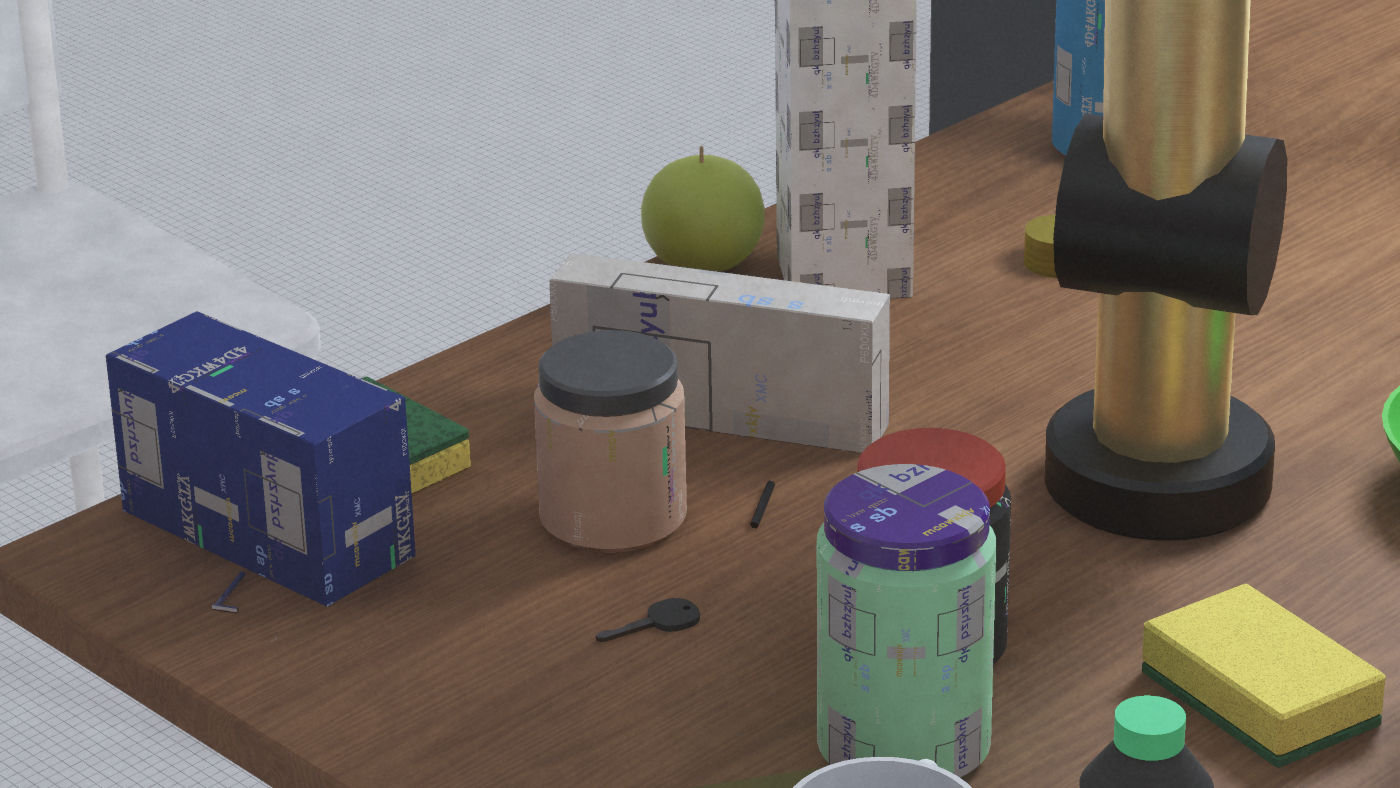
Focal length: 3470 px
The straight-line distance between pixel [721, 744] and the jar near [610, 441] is 0.6 feet.
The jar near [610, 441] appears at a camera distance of 5.9 feet.
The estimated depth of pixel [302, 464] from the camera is 5.7 feet.
